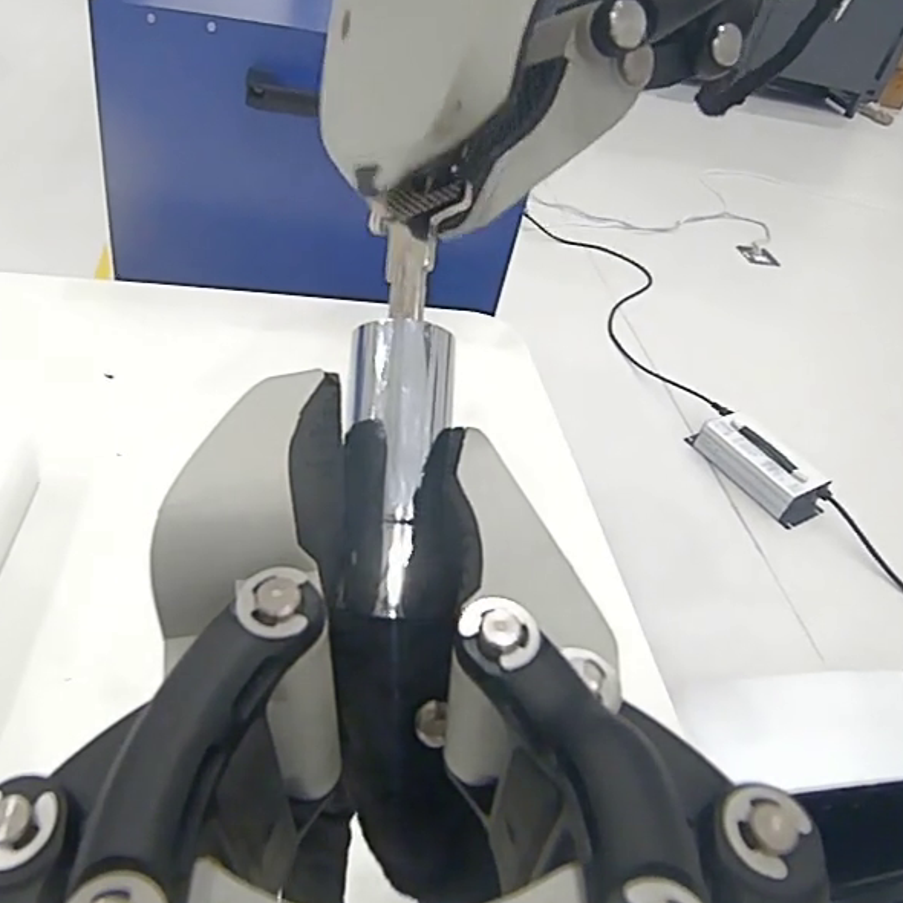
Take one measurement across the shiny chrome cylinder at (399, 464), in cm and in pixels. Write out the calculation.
Physical span ≈ 4.7 cm
Opposite edges: (398, 616), (401, 319)
Span in the image = sqrt((401 - 398)^2 + (616 - 319)^2) = 297 px
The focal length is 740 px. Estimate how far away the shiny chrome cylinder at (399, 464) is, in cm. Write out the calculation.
Distance from the camera = focal length * physical span / span in the image = 740 * 4.7 / 297 = 11.7 cm
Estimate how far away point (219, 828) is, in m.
0.074
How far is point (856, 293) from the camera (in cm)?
244.8
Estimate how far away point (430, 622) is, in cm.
10.5
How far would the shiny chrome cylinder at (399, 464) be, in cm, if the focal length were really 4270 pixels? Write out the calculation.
Distance from the camera = focal length * physical span / span in the image = 4270 * 4.7 / 297 = 67.6 cm
